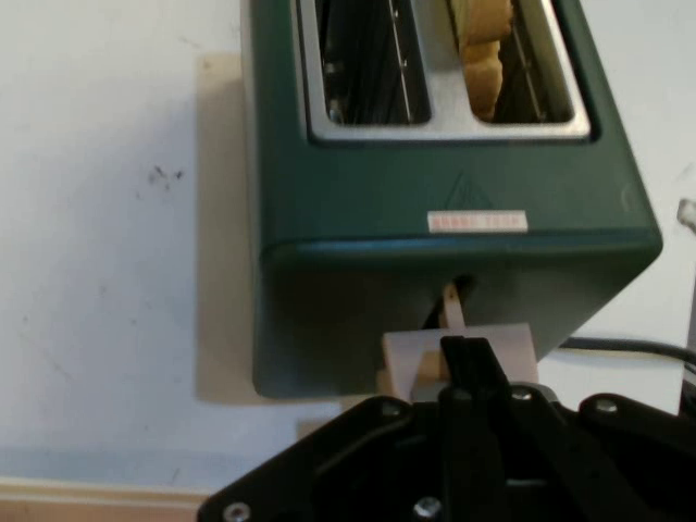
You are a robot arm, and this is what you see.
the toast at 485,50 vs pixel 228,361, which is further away Probably pixel 228,361.
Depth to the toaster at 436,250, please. The camera is 19.0 centimeters from the toaster at 436,250.
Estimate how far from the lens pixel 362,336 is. That's 23.8 centimeters.
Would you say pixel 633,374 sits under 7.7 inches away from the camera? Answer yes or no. No.
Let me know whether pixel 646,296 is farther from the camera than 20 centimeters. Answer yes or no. Yes.
